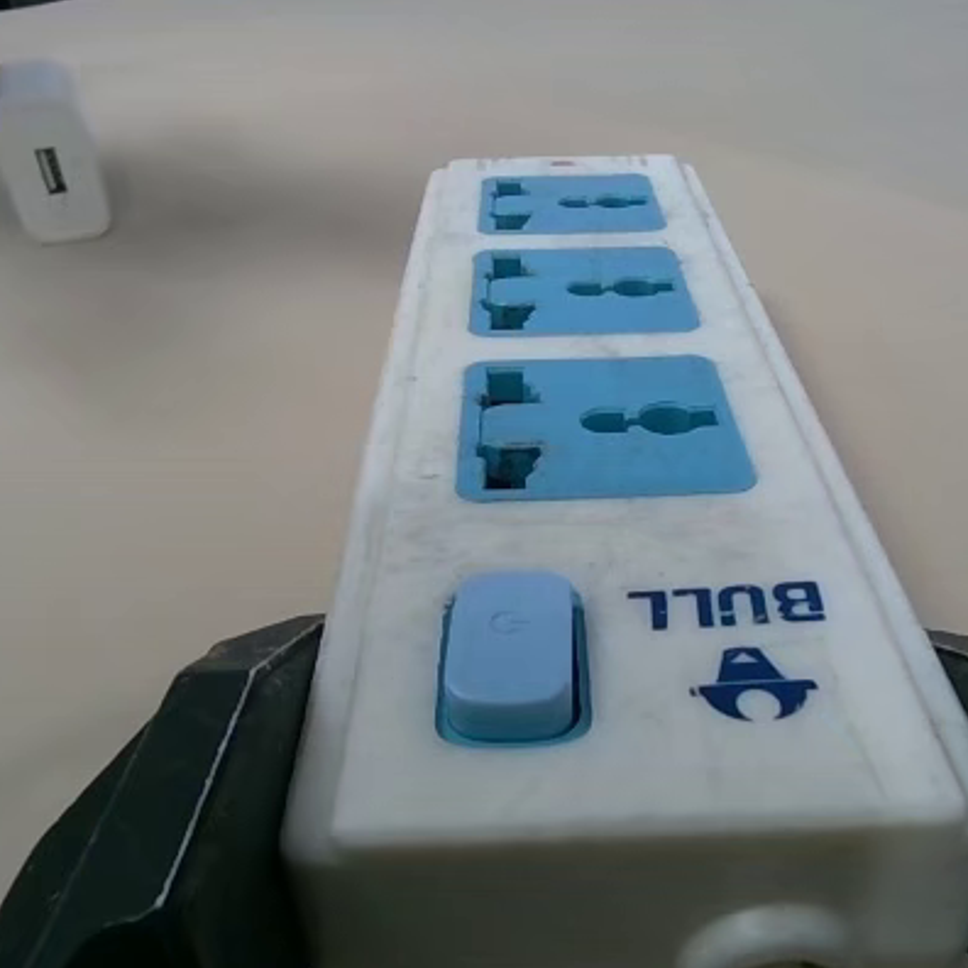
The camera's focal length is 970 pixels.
**Question:** What's the actual width across the blue switch at 507,656?
**Answer:** Close to 1.2 centimetres.

**Question:** Find the distance between the white charger at 52,187 and the camera.
**Answer:** 26.7 centimetres.

**Question:** depth from camera for the blue switch at 507,656
**Answer:** Roughly 7.7 centimetres from the viewpoint.

